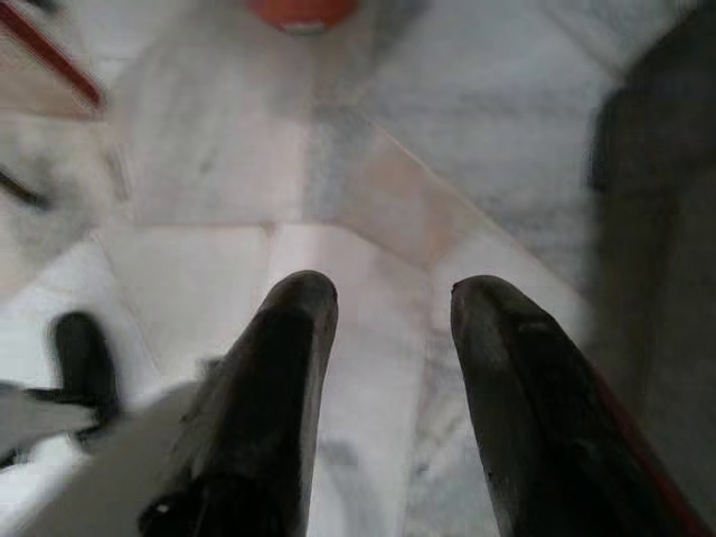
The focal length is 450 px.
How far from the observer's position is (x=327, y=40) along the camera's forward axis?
25.57 inches

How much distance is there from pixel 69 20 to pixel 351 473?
2.452 feet

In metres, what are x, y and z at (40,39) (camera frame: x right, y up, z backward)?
(-0.203, 0.143, -0.293)

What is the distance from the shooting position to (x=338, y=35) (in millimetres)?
650

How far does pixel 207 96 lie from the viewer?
2.094ft

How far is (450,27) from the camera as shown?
66.0 cm

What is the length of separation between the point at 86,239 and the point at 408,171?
18.05 inches

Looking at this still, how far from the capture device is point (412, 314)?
643mm

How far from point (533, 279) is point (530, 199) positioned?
0.381ft

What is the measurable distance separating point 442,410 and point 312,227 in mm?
318

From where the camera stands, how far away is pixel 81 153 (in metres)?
0.623

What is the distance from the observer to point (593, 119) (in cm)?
66.8

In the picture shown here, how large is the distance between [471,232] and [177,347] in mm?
444

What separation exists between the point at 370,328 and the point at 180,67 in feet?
1.499

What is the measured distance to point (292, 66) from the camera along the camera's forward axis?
646 millimetres

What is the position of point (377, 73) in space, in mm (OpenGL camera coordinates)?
(33, 272, -652)

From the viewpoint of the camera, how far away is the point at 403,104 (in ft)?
2.139

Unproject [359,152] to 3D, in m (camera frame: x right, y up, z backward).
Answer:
(0.006, 0.156, -0.647)
